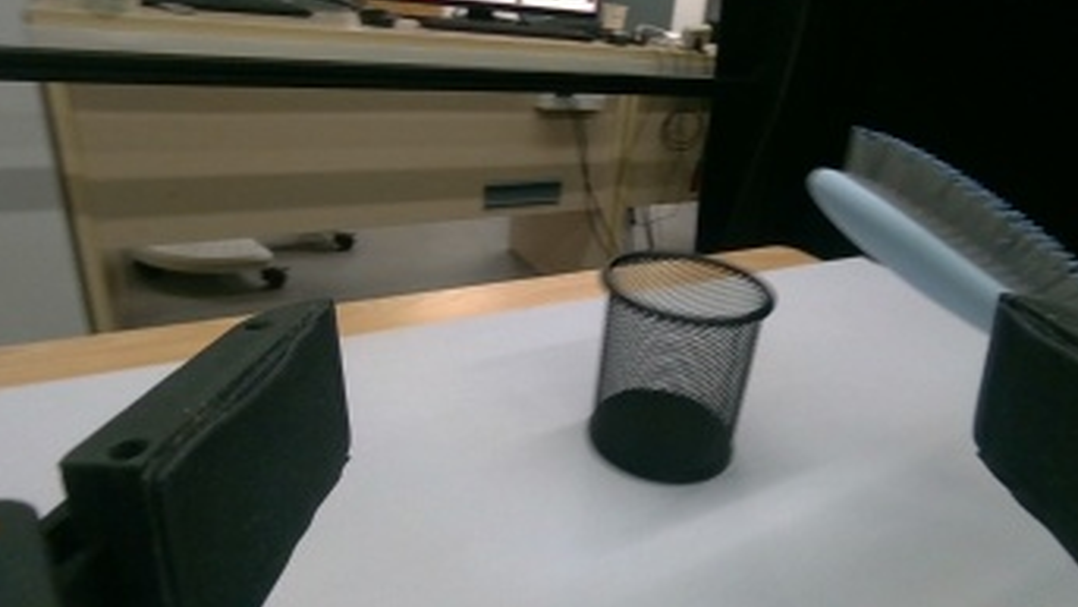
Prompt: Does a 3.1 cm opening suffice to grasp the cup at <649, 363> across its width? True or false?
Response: false

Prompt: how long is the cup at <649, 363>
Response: Maybe 12.1 cm.

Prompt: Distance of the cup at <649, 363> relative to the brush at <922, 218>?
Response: Roughly 13.6 cm in a straight line.

